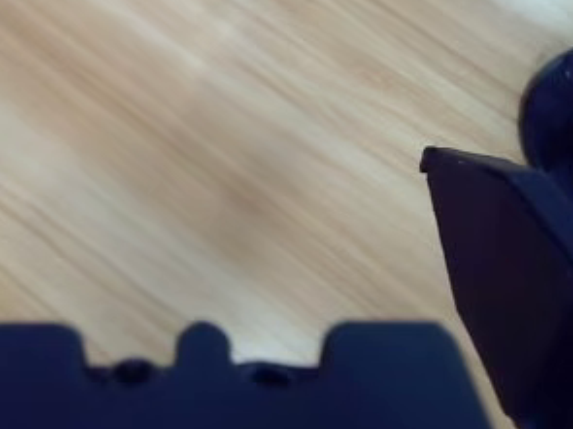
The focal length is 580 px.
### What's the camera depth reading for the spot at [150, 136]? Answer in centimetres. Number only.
32.1

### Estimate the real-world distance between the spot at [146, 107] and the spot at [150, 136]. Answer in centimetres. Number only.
1.8

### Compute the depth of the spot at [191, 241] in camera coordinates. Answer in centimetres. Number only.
31.5

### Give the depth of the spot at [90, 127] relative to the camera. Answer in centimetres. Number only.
31.6

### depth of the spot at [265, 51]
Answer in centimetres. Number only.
34.1

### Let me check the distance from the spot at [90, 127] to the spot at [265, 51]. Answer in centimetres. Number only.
11.2

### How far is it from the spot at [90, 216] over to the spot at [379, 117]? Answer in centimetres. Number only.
17.6

